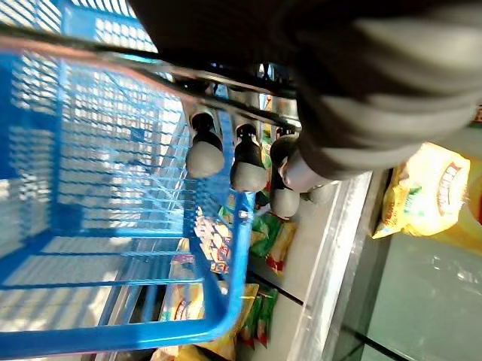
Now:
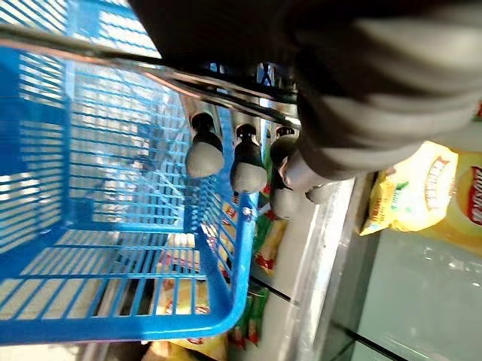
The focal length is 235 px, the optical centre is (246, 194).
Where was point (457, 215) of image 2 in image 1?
[469, 220]
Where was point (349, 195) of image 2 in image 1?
[363, 199]
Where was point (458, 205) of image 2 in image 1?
[470, 211]
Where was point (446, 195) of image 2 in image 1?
[458, 201]
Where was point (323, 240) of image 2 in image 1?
[337, 241]
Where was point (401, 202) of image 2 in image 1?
[413, 206]
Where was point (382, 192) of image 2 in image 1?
[395, 197]
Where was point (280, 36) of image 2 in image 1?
on the gripper
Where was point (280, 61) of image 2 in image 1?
on the gripper
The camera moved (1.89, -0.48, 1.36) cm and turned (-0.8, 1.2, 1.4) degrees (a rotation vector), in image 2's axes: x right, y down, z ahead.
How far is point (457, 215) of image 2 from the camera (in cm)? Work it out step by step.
In image 1: (469, 220)
Lens distortion: small
Corrected for the turn = (469, 220) rotated by (0.8, -1.2, -1.4) degrees = (460, 211)
Disparity in y = 211 − 215 = -4 px, too small to triangulate
Estimated depth ≈ 43.1 cm
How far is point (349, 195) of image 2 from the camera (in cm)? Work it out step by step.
In image 1: (363, 199)
Lens distortion: small
Corrected for the turn = (363, 199) rotated by (0.8, -1.2, -1.4) degrees = (357, 193)
Disparity in x = 357 − 349 = 8 px, too small to triangulate
Estimated depth ≈ 38.6 cm
